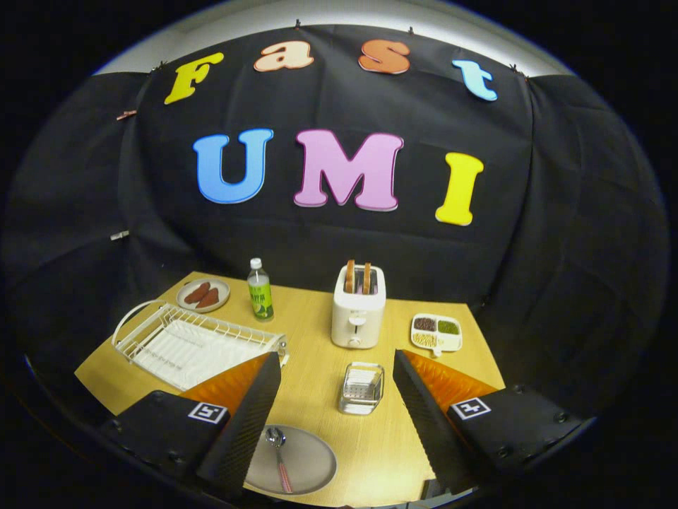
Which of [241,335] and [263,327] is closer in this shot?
[241,335]

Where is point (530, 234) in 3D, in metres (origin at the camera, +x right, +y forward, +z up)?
(0.764, 0.685, 0.103)

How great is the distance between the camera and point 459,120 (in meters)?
0.593

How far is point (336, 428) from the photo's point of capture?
307mm

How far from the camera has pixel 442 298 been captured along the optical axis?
914 mm

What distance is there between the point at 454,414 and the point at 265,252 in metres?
0.855

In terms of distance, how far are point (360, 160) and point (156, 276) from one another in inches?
44.06

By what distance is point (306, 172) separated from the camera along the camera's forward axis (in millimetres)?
708

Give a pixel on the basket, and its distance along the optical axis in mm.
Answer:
(361,387), 401 mm

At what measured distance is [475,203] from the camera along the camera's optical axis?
28.65 inches

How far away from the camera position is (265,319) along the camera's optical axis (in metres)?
0.616

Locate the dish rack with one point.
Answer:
(199,343)

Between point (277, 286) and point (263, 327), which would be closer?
point (263, 327)

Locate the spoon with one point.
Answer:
[279, 455]

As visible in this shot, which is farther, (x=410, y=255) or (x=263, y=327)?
(x=410, y=255)

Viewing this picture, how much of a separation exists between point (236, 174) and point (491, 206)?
3.095ft

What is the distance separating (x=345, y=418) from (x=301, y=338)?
0.919 feet

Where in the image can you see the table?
(319, 332)

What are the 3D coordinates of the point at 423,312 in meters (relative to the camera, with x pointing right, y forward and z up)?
(0.270, 0.683, -0.211)

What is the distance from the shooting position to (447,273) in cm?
85.7

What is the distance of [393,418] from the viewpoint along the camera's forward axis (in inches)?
12.82
